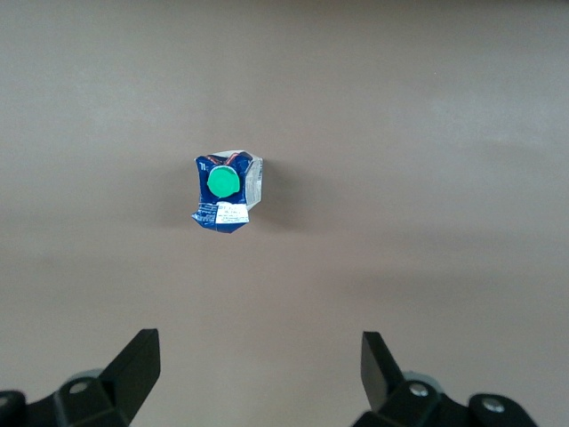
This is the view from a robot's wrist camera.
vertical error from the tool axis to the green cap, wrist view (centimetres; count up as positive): 7.0
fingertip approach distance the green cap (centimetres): 21.2
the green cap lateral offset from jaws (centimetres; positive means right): -5.3
